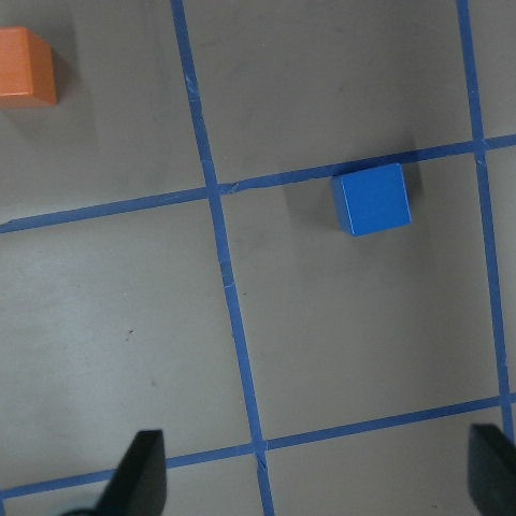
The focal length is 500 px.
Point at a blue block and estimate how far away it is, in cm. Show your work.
Position in the image: (371, 196)
Endpoints: (365, 169), (378, 230)
Size in pixels = sqrt((378 - 365)**2 + (230 - 169)**2) = 62 px
Actual size ~ 4.9 cm
Distance from the camera = focal length * actual size / size in pixels = 500 * 4.9 / 62 = 39.5 cm
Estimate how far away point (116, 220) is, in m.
0.432
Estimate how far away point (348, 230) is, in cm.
41.0
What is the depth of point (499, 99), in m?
0.438
